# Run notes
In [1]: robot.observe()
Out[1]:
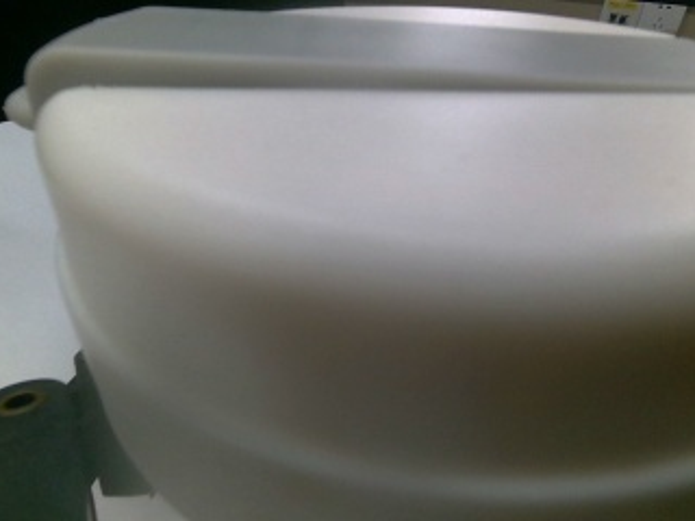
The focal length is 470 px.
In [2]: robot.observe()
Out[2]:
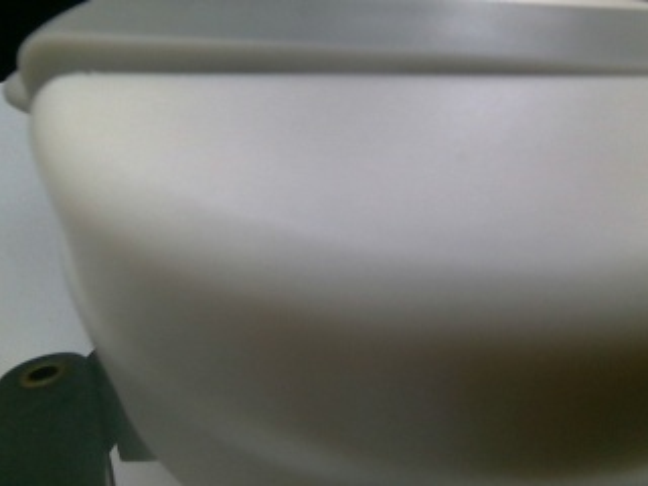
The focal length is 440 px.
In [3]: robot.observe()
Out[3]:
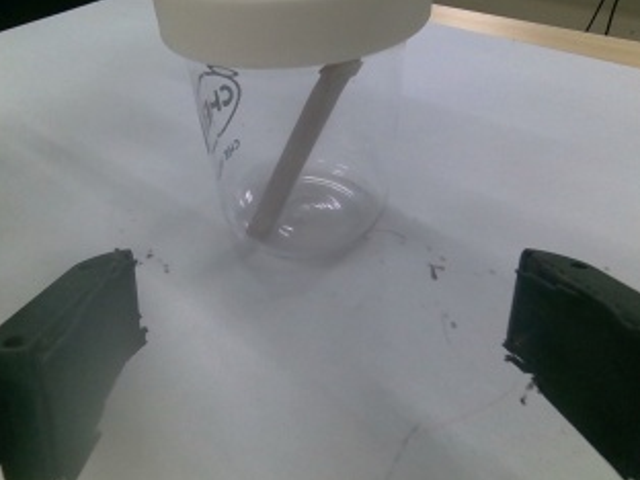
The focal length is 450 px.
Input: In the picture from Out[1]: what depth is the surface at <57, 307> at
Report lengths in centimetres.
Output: 22.0
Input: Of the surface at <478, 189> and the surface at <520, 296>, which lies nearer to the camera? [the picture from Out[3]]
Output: surface at <520, 296>
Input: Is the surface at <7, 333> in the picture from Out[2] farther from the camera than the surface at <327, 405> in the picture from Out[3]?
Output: Yes
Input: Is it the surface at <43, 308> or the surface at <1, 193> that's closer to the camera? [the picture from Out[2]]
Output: surface at <43, 308>
